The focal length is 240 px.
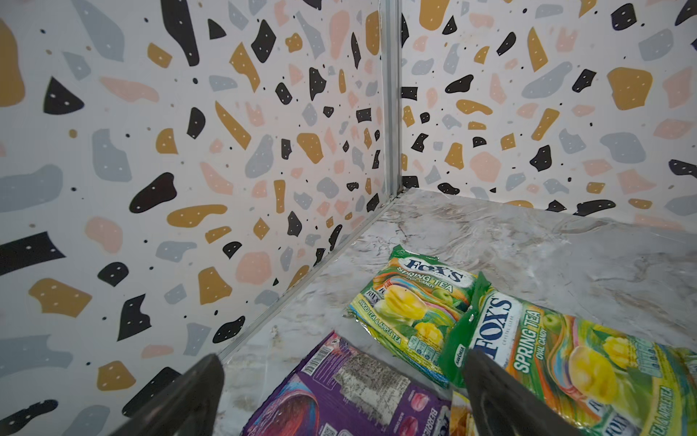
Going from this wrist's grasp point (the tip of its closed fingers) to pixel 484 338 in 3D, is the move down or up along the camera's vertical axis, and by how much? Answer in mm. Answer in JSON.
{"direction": "down", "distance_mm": 47}

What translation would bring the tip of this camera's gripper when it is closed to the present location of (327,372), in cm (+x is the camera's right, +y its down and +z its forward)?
(-1.5, 7.6, 13.9)

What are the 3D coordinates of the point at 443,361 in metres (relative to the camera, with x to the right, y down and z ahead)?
(0.091, 0.112, 0.223)

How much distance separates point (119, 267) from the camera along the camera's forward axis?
0.249 metres

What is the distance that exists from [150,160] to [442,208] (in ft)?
1.562

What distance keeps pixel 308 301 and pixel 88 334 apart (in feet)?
0.746

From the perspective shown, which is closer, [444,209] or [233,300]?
[233,300]

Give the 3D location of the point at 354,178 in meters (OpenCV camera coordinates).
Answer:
(0.024, -0.101, 0.527)

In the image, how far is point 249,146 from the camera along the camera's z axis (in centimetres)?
33.2

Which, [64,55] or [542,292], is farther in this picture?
[542,292]

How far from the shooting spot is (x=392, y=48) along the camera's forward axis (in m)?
0.491

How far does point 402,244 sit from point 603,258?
0.275 meters

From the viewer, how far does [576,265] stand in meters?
0.335

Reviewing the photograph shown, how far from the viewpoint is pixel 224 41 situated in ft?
0.930

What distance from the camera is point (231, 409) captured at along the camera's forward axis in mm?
243

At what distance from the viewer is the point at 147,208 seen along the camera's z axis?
257 mm

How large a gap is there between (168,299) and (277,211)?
0.177 m

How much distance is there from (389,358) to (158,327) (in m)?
0.269

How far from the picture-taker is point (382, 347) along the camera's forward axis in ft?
0.906

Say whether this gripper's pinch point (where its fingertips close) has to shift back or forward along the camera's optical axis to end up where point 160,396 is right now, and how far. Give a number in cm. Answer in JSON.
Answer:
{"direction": "back", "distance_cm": 2.1}

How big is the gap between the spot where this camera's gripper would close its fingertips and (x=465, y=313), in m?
0.210

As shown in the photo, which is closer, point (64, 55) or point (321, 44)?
point (64, 55)

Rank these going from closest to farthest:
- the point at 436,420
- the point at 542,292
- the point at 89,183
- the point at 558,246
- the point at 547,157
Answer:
the point at 436,420, the point at 89,183, the point at 542,292, the point at 558,246, the point at 547,157

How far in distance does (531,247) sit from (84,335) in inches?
22.20

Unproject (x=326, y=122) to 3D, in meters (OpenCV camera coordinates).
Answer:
(-0.031, -0.176, 0.432)

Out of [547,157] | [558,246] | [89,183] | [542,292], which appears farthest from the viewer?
[547,157]

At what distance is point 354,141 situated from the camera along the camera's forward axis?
19.74 inches
